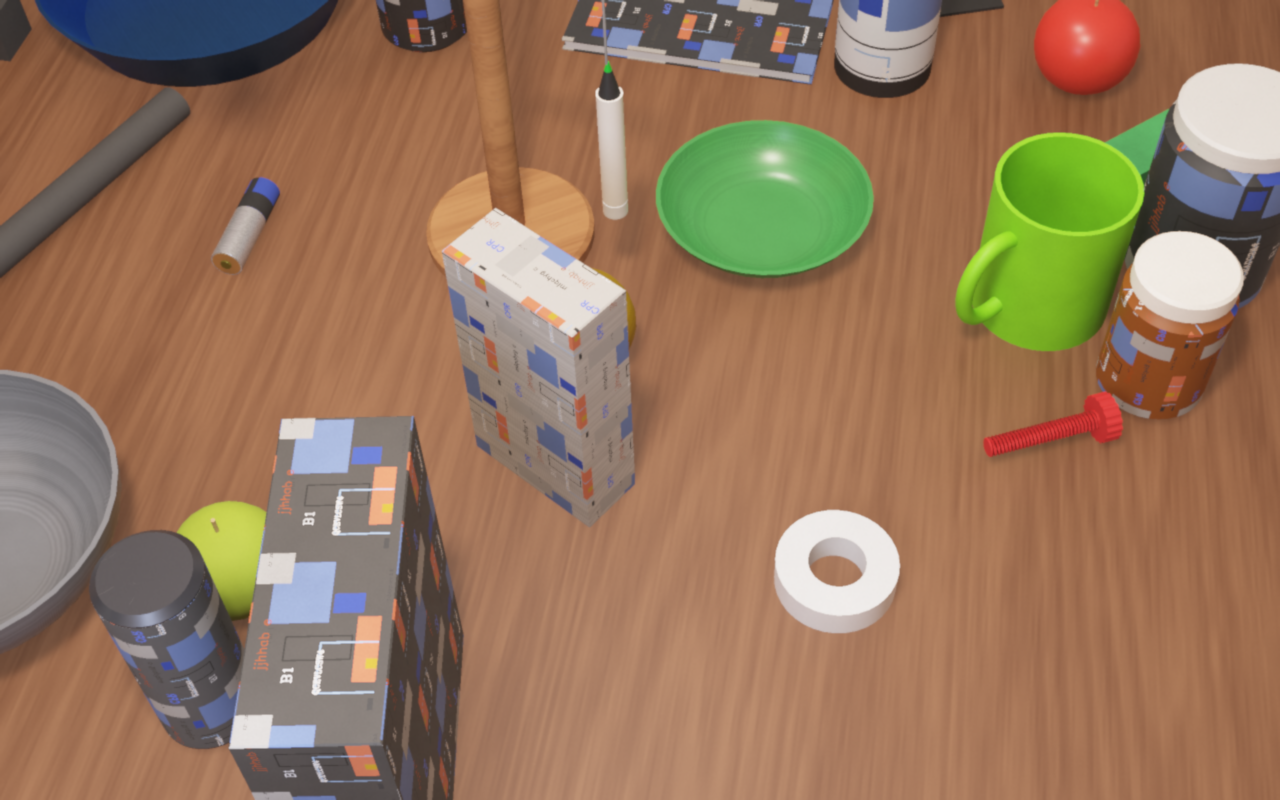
Which sits further from the lens, the jar at (x=1219, y=169) or the can at (x=172, y=633)?
Answer: The jar
Which sits further from the lens, the mug at (x=1043, y=264) or pixel (x=267, y=60)?
Answer: Pixel (x=267, y=60)
Which sits further from the lens, the marker at (x=612, y=145) or pixel (x=1248, y=44)?
Answer: Pixel (x=1248, y=44)
Which sits further from the lens, pixel (x=1173, y=289) or pixel (x=68, y=302)?
Answer: Pixel (x=68, y=302)
